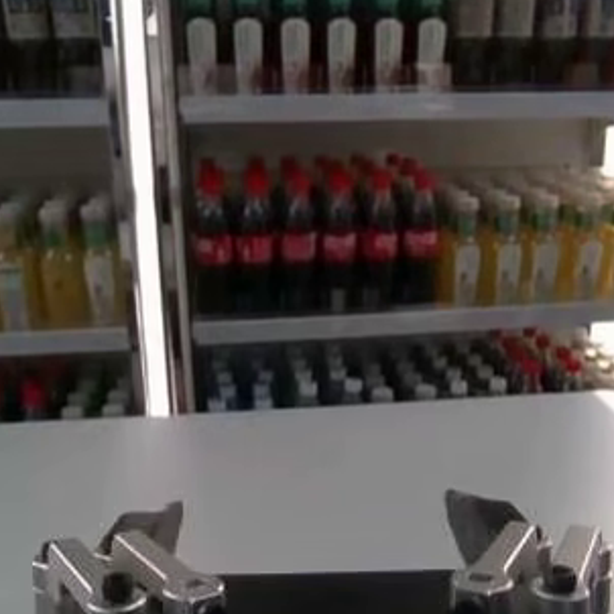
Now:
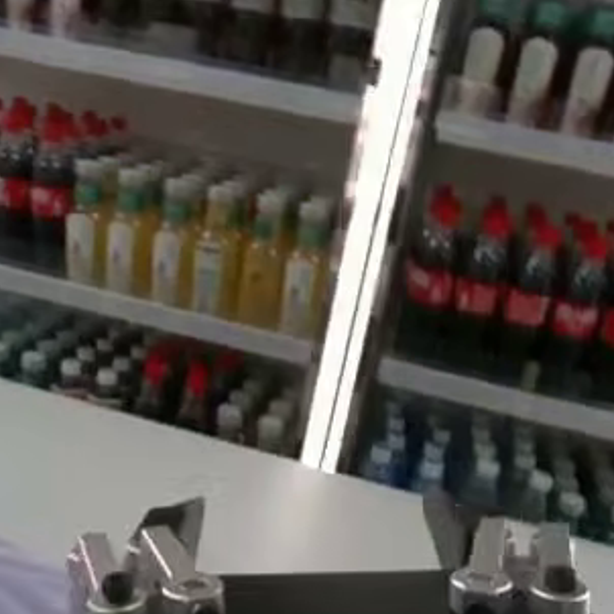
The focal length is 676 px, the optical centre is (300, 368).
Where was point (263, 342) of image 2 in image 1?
[82, 341]
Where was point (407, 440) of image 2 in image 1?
[237, 387]
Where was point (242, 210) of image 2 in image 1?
[28, 226]
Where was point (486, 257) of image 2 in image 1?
[255, 212]
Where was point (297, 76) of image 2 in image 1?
[40, 92]
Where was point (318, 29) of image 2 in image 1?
[48, 46]
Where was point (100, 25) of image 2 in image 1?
out of view
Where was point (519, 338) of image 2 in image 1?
[300, 273]
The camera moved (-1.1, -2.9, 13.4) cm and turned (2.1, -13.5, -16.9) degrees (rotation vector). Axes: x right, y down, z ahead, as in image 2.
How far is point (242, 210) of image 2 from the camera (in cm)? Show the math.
In image 1: (28, 226)
Lens distortion: small
With the camera's turn undone = (28, 226) rotated by (-2.1, 13.5, 16.9) degrees = (244, 213)
Shift in y = 213 - 210 = 3 px, too small to triangulate
Depth by eye ≈ 107.4 cm
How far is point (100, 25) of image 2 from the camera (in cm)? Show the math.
In image 1: out of view, so can't triangulate
Depth by eye ≈ 103.1 cm
